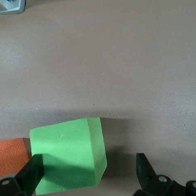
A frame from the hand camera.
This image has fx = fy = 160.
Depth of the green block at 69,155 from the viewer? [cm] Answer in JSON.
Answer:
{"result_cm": 14.0}
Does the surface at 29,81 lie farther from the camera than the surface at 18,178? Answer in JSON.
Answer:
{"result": true}
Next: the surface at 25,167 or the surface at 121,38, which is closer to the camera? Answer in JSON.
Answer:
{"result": "surface at 25,167"}
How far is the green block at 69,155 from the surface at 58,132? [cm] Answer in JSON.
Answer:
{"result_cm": 2.3}
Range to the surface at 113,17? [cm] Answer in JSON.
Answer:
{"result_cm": 21.0}
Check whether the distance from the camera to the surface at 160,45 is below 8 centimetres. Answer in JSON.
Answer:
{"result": false}
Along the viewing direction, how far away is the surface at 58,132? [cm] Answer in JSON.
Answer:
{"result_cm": 14.5}
